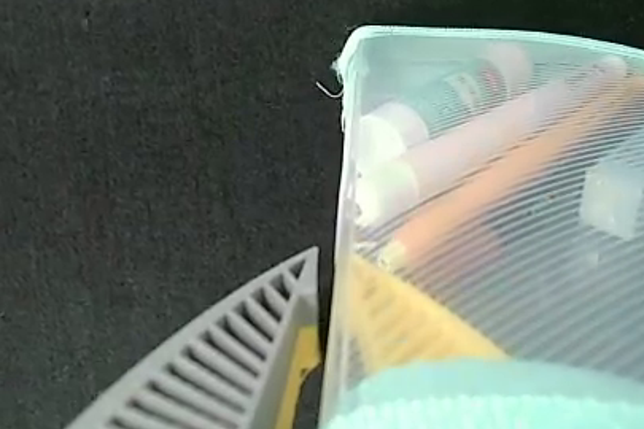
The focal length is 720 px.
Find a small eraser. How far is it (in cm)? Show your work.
Location: (612, 194)
Endpoints: (582, 190), (639, 205)
Size in the image = √((639 - 582)² + (205 - 190)²) = 59 px
Actual size ≈ 1.6 cm
Depth = focal length · actual size / size in the image = 720 · 1.6 / 59 = 19.5 cm
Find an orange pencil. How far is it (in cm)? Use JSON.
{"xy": [509, 183], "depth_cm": 20.5}
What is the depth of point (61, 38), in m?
0.24
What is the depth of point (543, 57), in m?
0.22
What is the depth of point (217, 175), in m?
0.25
